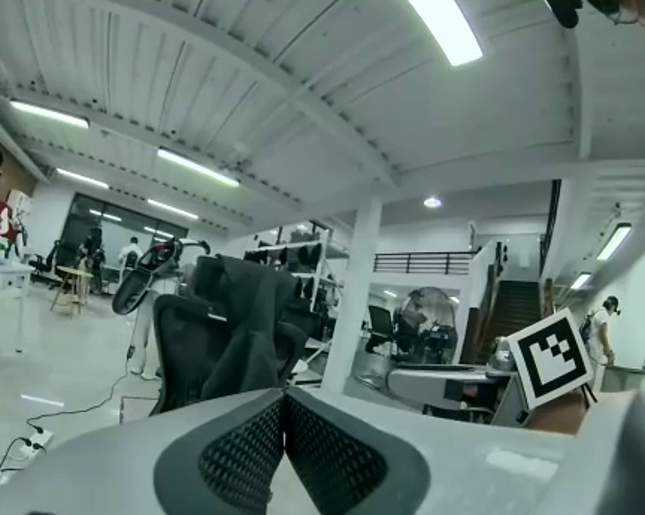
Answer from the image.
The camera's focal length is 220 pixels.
> Which sits further from the lens, the point at (135, 105) or the point at (108, 191)?
(A) the point at (135, 105) (B) the point at (108, 191)
(B) the point at (108, 191)
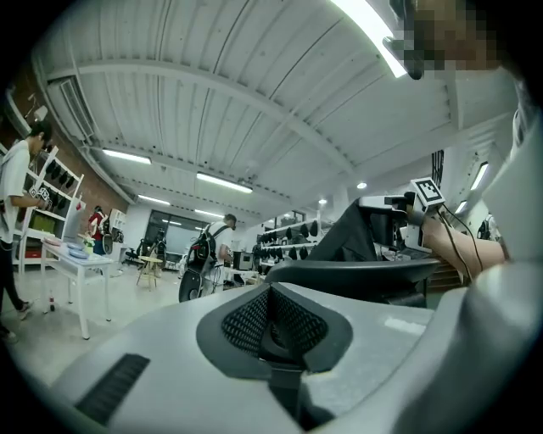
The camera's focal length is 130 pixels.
> Which sits further from the lens, the point at (349, 157) or the point at (224, 123)?
(A) the point at (224, 123) (B) the point at (349, 157)
(B) the point at (349, 157)
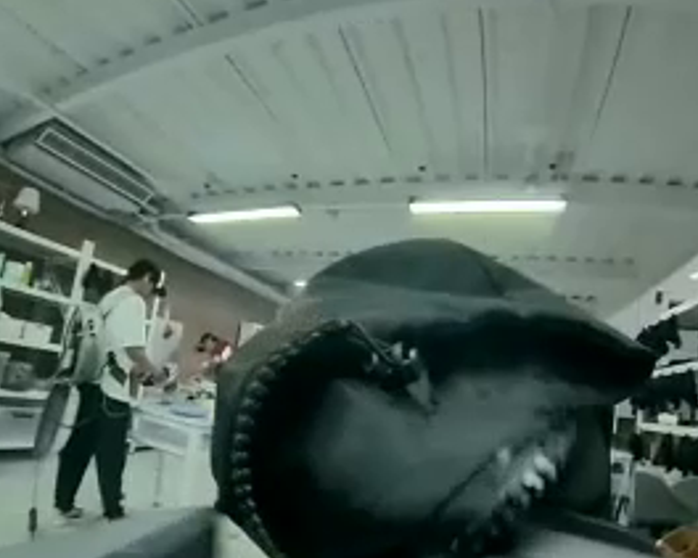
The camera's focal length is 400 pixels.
> Which sits further from the lens, the point at (255, 234) or the point at (413, 64)?
(A) the point at (255, 234) (B) the point at (413, 64)
(A) the point at (255, 234)
